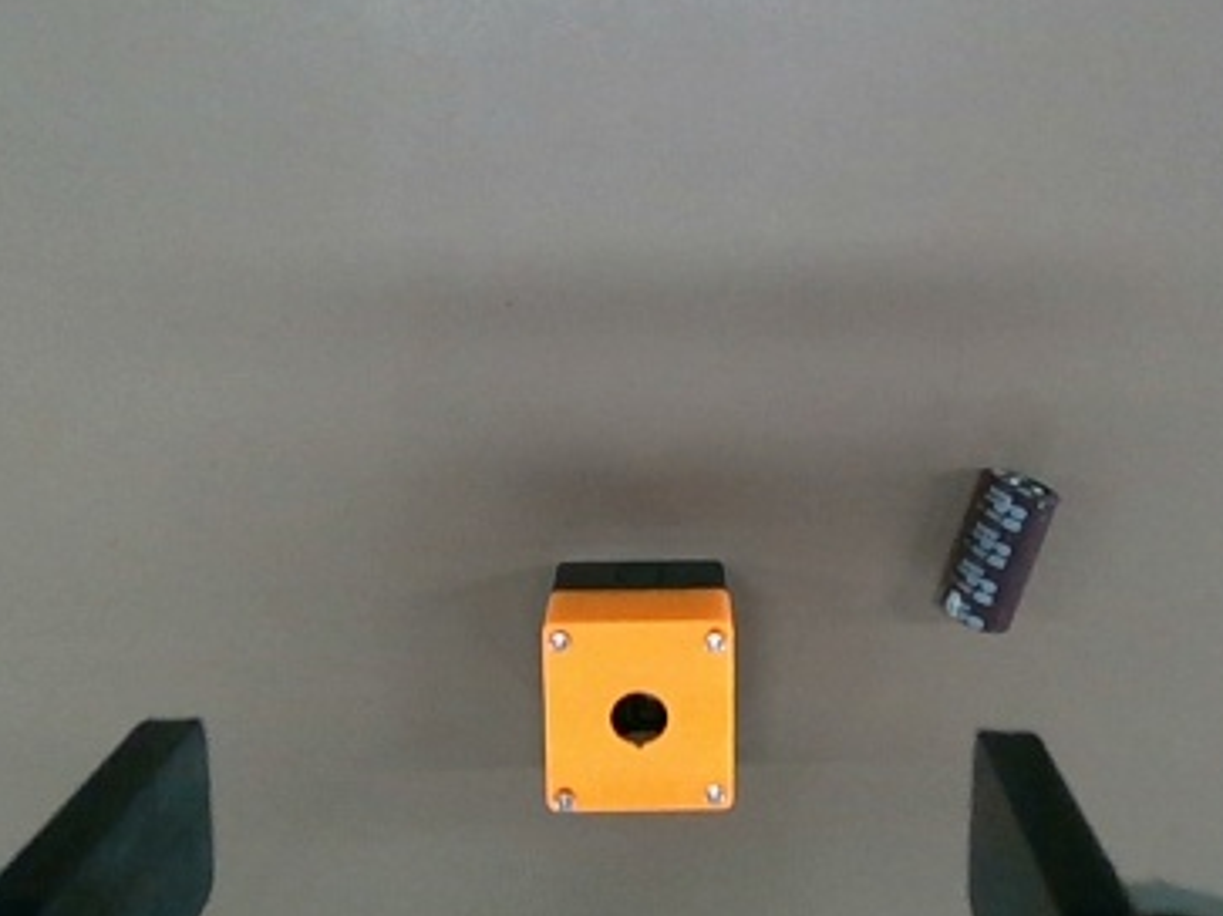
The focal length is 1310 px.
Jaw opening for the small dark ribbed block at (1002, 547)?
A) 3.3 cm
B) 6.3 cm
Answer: A
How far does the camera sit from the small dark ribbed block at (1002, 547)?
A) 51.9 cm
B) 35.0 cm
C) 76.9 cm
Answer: A
